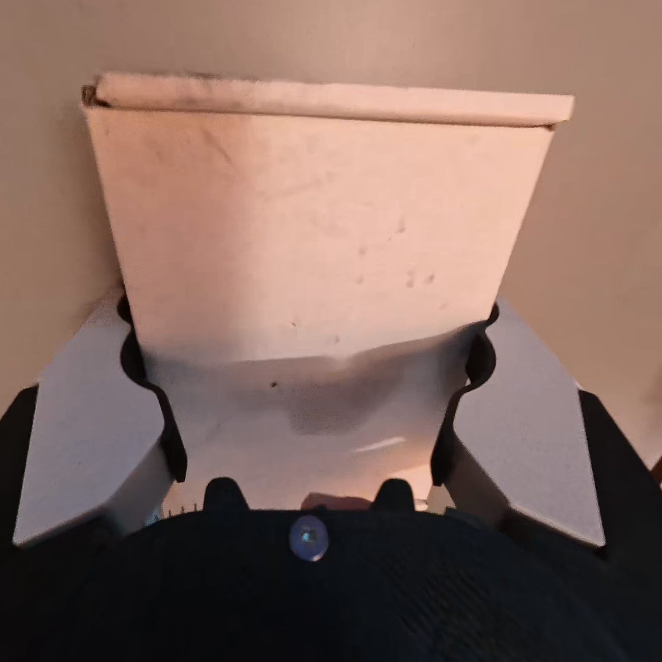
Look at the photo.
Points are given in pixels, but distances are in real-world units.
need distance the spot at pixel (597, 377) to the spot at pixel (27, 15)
30.5 cm
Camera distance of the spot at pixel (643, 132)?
13.8 cm
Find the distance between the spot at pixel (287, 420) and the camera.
11.7 cm
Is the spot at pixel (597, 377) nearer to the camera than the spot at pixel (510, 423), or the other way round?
The spot at pixel (510, 423)
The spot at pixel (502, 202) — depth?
8.7 cm
